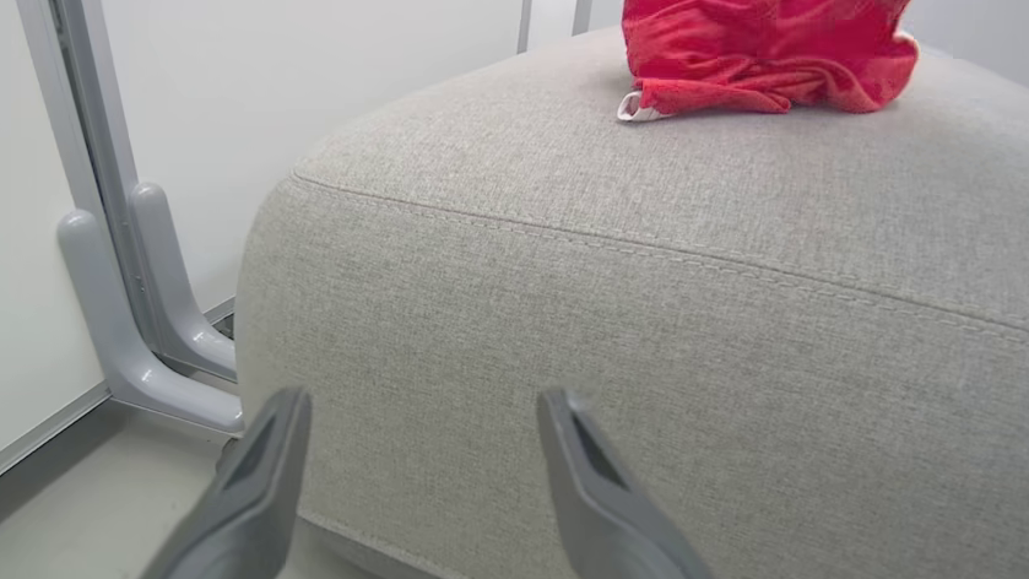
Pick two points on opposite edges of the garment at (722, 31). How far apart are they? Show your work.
Real span ≈ 13.6 cm
Edge pixels: (623, 31), (898, 31)
Span in pixels = 898 − 623 = 275 px
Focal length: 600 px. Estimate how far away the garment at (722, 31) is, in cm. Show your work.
Distance = focal length × real span ÷ span in pixels = 600 × 13.6 ÷ 275 = 29.7 cm
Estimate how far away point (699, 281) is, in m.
0.237
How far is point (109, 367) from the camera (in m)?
0.572
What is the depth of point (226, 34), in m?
0.601
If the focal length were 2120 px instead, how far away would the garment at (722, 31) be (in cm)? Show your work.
Distance = focal length × real span ÷ span in pixels = 2120 × 13.6 ÷ 275 = 104.8 cm
